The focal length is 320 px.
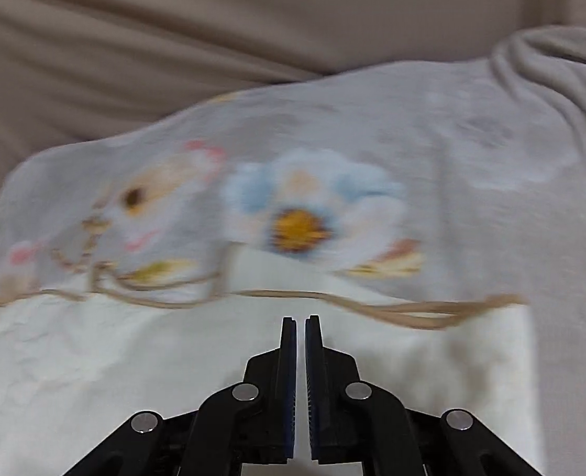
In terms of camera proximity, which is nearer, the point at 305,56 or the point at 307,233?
the point at 307,233

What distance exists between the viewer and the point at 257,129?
0.39m

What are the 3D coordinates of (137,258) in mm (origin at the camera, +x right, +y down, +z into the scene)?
(-173, 22, 331)

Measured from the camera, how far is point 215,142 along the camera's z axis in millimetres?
390

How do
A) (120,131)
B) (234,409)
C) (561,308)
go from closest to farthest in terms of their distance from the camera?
1. (234,409)
2. (561,308)
3. (120,131)

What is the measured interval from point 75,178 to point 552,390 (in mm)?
669

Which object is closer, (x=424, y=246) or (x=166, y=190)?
(x=424, y=246)

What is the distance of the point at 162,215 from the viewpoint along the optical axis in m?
0.35

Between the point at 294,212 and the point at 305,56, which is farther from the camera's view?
the point at 305,56

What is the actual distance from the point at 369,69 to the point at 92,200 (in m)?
0.47

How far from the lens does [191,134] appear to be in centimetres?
43.5

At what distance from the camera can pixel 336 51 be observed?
0.42 meters

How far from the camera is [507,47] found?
337 millimetres

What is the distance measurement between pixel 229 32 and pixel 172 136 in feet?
0.58

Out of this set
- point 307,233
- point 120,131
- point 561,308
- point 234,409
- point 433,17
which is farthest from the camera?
point 120,131

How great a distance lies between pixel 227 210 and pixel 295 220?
75mm

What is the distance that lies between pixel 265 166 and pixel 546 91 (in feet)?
1.26

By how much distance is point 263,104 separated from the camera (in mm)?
432

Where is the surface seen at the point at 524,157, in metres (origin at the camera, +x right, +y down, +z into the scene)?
(0.254, -0.091, 0.283)

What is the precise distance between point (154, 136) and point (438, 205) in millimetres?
433

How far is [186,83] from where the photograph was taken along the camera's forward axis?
445 mm

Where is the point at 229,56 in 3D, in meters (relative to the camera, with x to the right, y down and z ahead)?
(-0.095, -0.266, 0.416)

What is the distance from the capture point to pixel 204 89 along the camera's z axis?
1.511 ft
